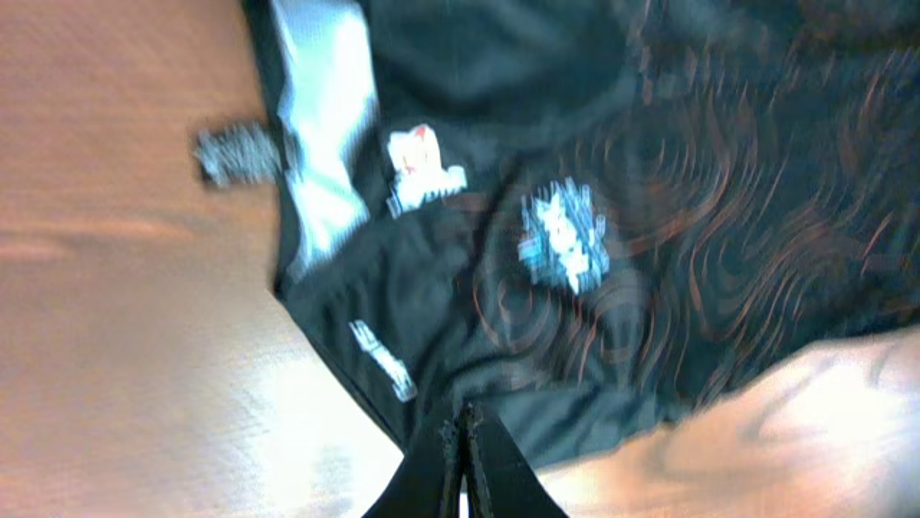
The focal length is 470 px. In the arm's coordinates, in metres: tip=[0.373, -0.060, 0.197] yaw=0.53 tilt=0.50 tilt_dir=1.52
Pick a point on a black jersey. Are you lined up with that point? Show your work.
Black jersey: at (637, 173)
Going straight down, the gripper lands at: (368, 299)
Error right in the image ~ 0.189 m
Error up in the image ~ 0.087 m
Image right, in the arm's axes = (cos(yaw), sin(yaw)) = (cos(0.53), sin(0.53)) = (0.863, 0.506)
Image up, in the arm's axes = (-sin(yaw), cos(yaw)) = (-0.506, 0.863)
Move = error right * image right + error up * image up = 0.189 * (0.863, 0.506) + 0.087 * (-0.506, 0.863) = (0.119, 0.171) m
New position = tip + move = (0.373, -0.060) + (0.119, 0.171) = (0.492, 0.111) m
Distance to move = sqrt(0.119**2 + 0.171**2) = 0.208 m
Lined up (within 0.02 m)? 0.208 >= 0.02, so no
